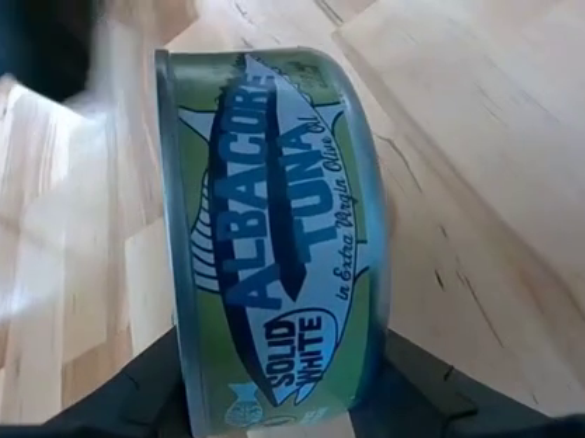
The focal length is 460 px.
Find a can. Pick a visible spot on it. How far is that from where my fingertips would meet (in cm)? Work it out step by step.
Where the fingertips would meet: pixel (275, 336), depth ~ 11.0 cm
Can: pixel (275, 208), depth ~ 6.7 cm
Ahead = object depth - fingertip depth = 6.7 - 11.0 = -4.3 cm
Right of the fingertips ~ -0.4 cm
Down from the fingertips ~ -2.6 cm
Total distance = sqrt(ahead**2 + right**2 + down**2) = sqrt((-4.3)**2 + (-0.4)**2 + (-2.6)**2) = 5.0 cm
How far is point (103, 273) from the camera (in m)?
0.226
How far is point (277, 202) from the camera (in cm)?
6.7
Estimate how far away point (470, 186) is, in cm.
13.9
